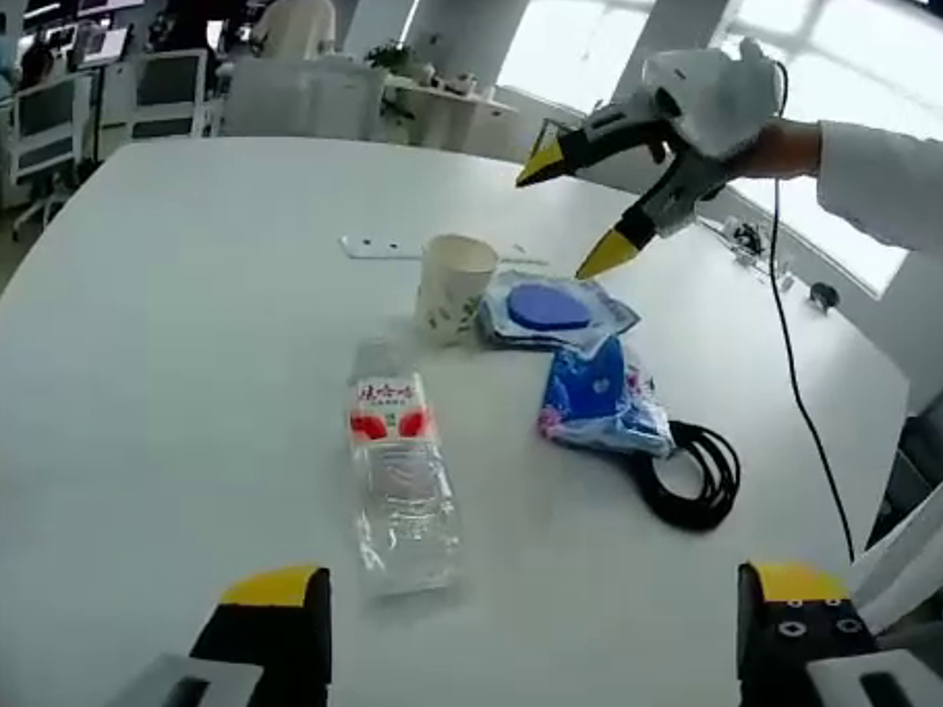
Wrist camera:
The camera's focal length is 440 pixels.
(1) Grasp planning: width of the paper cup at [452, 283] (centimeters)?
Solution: Best guess: 5.1 cm.
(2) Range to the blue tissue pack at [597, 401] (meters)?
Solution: It's about 0.377 m away.
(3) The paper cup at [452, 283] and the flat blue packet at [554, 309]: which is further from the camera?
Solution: The flat blue packet sits farther back.
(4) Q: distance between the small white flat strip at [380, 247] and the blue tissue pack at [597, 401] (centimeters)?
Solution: I'd say 31.4 cm.
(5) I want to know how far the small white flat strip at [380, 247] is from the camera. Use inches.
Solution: Its depth is about 18.9 in.
